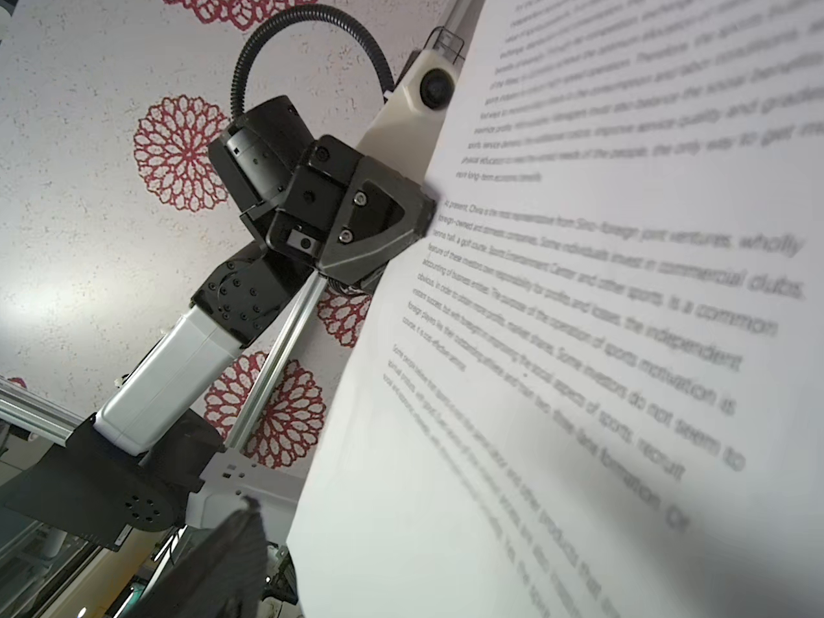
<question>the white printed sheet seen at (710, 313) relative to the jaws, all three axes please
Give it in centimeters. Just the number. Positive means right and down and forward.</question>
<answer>[4.7, -4.9, 0.6]</answer>
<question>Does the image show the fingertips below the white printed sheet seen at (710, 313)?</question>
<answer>yes</answer>
